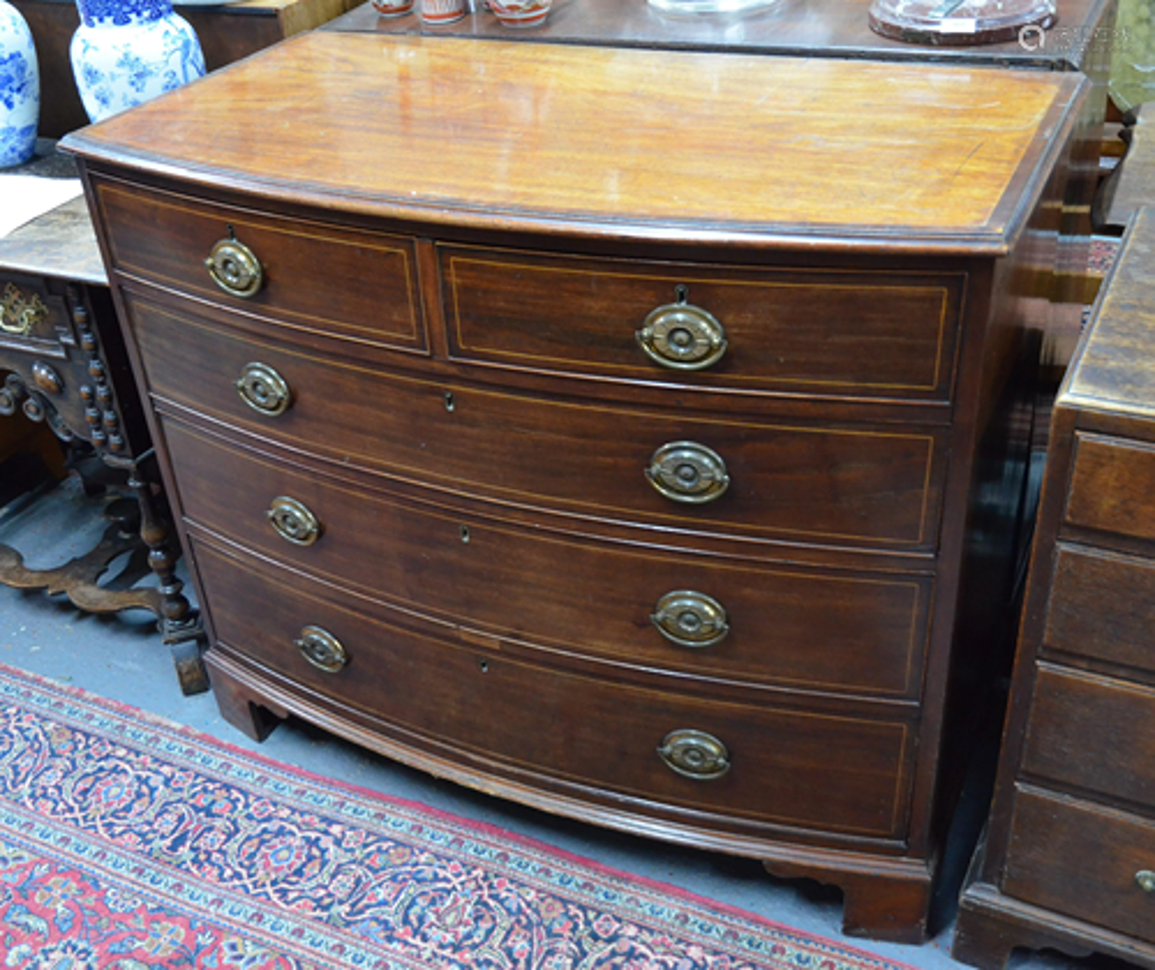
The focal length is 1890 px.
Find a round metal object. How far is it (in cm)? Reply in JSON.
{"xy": [682, 338], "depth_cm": 201.3}
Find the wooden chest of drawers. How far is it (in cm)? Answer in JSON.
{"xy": [604, 416], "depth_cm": 211.0}
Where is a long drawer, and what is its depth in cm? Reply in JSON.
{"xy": [564, 444], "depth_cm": 215.3}
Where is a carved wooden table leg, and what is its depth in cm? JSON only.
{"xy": [169, 585], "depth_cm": 288.9}
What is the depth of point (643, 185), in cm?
204.8
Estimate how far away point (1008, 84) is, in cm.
222.6
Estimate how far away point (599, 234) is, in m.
1.969
